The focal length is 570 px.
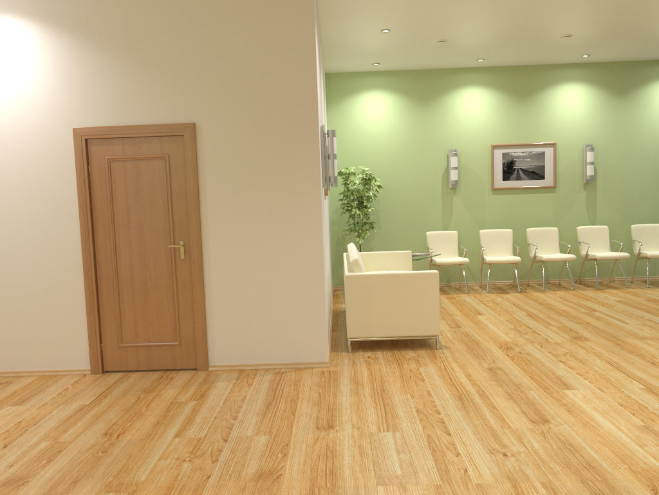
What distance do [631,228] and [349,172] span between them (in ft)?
14.6

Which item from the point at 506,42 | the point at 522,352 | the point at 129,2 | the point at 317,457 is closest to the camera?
the point at 317,457

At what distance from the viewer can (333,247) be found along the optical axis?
29.5 ft

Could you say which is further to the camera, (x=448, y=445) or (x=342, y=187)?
(x=342, y=187)

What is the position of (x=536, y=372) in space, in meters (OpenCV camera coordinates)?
(1.67, 1.00, 4.60)

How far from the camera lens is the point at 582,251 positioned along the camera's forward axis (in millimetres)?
8633

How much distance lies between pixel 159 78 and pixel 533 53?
5457 millimetres

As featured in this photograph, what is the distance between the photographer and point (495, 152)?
8.80 m

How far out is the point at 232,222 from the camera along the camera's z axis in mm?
4851

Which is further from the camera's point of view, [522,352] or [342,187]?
[342,187]

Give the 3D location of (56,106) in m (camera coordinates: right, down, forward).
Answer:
(-2.29, -1.18, 4.79)

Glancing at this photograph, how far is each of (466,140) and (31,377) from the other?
6675 mm

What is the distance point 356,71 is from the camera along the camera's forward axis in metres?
8.72

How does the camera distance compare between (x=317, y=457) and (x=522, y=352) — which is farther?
(x=522, y=352)

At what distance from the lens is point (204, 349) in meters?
4.93

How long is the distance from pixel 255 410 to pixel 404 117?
5.97 meters

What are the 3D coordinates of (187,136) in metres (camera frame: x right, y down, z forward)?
(-1.19, -0.93, 4.78)

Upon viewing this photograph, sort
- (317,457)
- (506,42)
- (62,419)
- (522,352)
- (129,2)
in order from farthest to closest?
1. (506,42)
2. (522,352)
3. (129,2)
4. (62,419)
5. (317,457)

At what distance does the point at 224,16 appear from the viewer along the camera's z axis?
4.70 metres

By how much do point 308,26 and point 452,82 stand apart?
4.57 metres

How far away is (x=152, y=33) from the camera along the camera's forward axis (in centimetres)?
472

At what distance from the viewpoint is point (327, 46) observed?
7.17m

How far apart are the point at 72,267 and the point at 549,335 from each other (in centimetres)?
456
